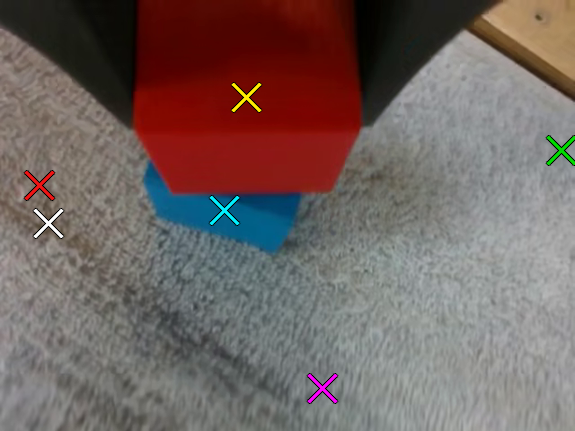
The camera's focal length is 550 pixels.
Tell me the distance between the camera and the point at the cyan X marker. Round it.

About 6 in

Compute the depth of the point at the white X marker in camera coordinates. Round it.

About 7 in

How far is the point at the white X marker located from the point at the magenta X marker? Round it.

About 4 in

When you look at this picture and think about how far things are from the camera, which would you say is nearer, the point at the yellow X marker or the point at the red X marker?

The point at the yellow X marker

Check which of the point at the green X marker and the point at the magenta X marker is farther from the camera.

The point at the green X marker

